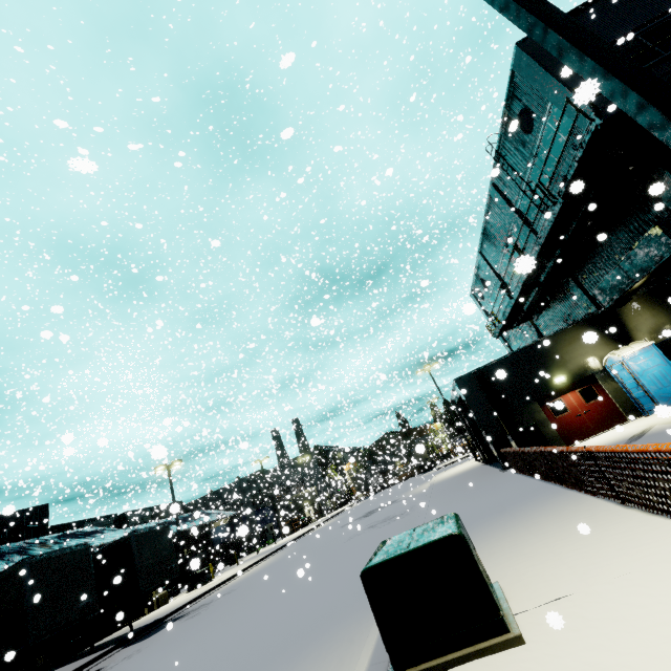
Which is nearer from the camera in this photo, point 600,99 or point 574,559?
point 574,559

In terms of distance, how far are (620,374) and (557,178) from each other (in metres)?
9.50

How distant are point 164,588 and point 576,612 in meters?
36.2

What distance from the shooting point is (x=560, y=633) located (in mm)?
3248

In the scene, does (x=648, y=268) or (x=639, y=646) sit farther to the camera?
(x=648, y=268)

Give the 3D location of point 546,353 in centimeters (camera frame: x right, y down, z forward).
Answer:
(1096, 95, 1741)

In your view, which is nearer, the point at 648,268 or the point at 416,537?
the point at 416,537

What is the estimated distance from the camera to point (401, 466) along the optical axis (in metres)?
73.5

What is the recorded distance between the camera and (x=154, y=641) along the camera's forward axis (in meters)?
13.9

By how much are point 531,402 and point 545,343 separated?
950cm

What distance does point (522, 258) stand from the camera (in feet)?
7.57

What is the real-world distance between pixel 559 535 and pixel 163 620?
21.6 metres

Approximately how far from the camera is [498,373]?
5.72 m

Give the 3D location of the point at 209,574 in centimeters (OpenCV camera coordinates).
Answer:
(-1027, 1938, 2727)

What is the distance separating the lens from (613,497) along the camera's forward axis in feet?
19.9

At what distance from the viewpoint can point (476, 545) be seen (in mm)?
6992

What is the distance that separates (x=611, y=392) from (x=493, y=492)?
29.6 ft

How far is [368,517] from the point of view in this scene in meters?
25.9

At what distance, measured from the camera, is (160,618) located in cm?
1803

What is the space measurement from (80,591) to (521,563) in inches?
673

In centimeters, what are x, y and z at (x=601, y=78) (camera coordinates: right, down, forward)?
(212, -206, 268)

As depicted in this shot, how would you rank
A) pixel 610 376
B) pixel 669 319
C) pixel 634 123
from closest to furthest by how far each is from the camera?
pixel 634 123 < pixel 669 319 < pixel 610 376

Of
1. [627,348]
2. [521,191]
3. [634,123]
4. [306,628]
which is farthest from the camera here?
[521,191]
